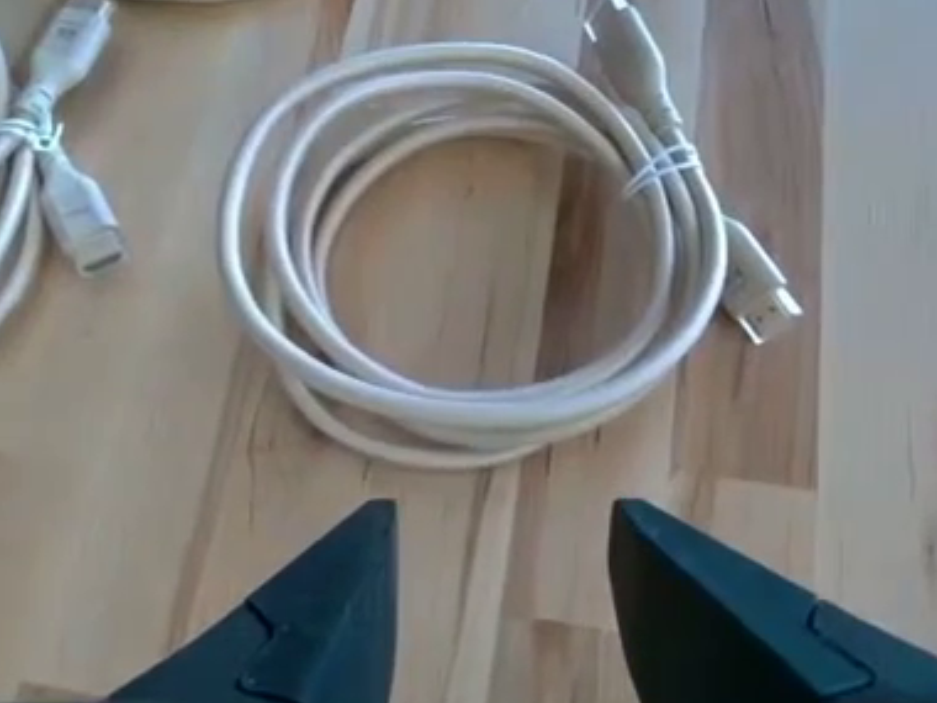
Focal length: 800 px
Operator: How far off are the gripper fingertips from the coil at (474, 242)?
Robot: Straight-line range from the fingertips to the coil at (474, 242): 0.178 m.
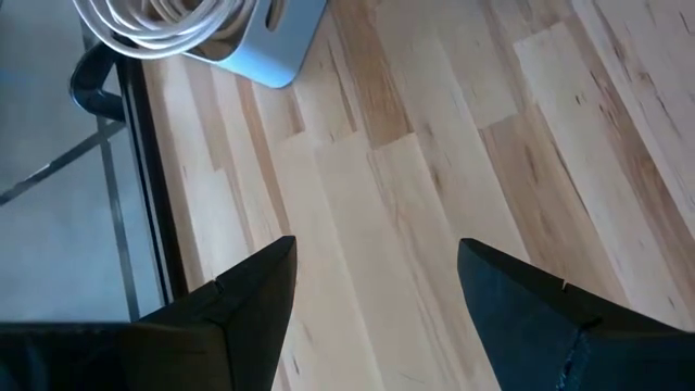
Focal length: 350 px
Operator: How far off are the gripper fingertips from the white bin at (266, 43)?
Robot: Straight-line range from the fingertips to the white bin at (266, 43): 0.233 m.
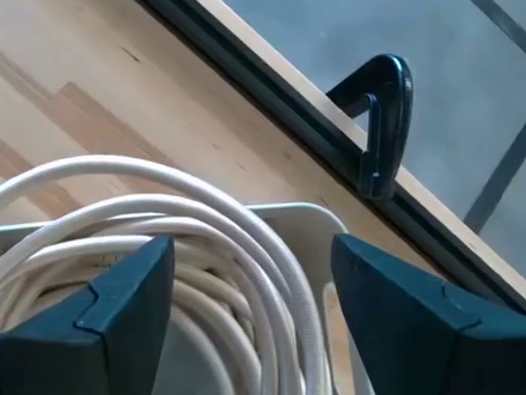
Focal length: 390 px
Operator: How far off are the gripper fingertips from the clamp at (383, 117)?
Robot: Straight-line range from the fingertips to the clamp at (383, 117): 0.183 m.
